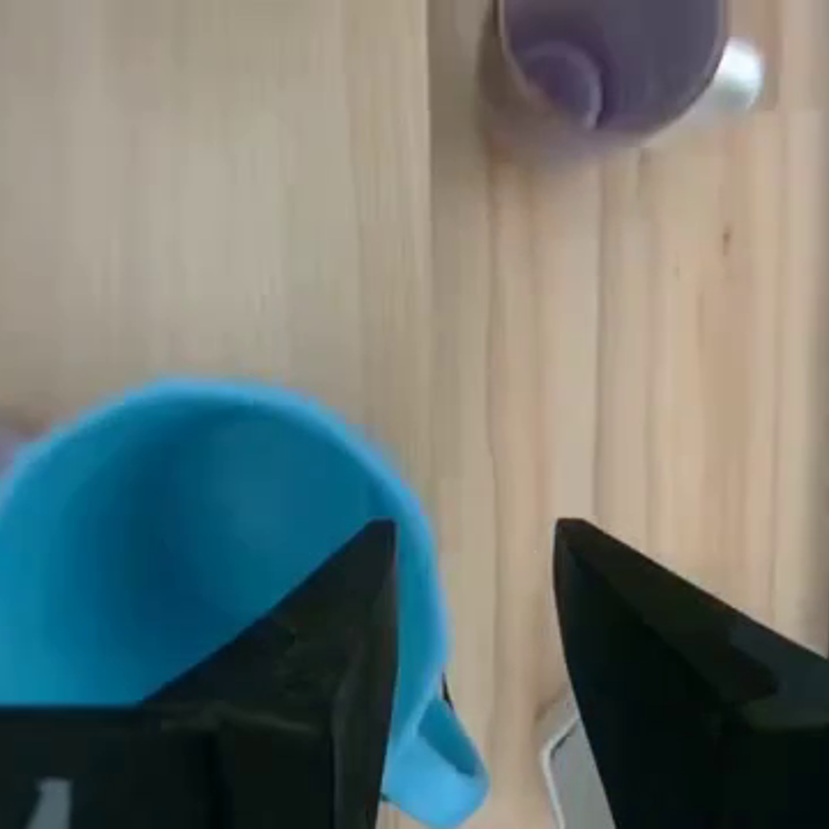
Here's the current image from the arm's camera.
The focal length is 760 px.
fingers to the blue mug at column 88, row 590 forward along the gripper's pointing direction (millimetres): 38
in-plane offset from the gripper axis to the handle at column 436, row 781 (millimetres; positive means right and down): -6, 69
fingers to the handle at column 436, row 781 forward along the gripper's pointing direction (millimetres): 23
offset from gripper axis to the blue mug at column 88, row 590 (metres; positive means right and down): -0.08, 0.03
